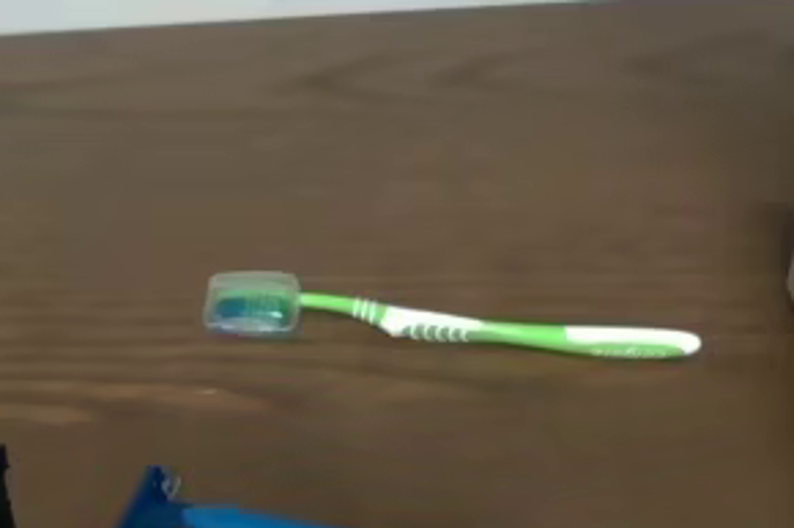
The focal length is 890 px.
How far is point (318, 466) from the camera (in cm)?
29.5
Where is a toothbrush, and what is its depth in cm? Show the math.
Pixel: (258, 302)
Opposite edges: (209, 299), (697, 347)
Span in the image = √((697 − 209)² + (347 − 299)²) = 490 px
Real span ≈ 18.6 cm
Distance from the camera = focal length × real span ÷ span in the image = 890 × 18.6 ÷ 490 = 33.8 cm
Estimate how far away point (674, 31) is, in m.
0.564
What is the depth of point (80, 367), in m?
0.336
